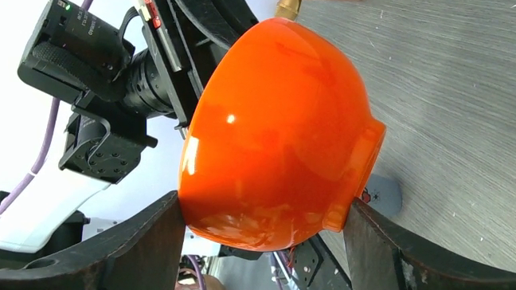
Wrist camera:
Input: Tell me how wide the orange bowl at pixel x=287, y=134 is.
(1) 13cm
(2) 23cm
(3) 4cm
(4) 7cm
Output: 4
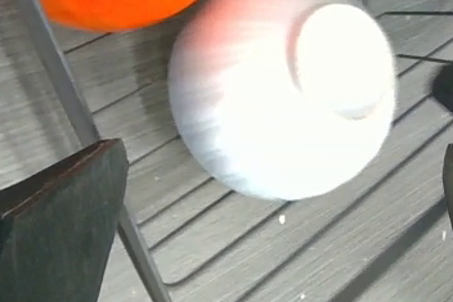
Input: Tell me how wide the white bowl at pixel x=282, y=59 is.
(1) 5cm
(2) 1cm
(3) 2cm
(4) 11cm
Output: 4
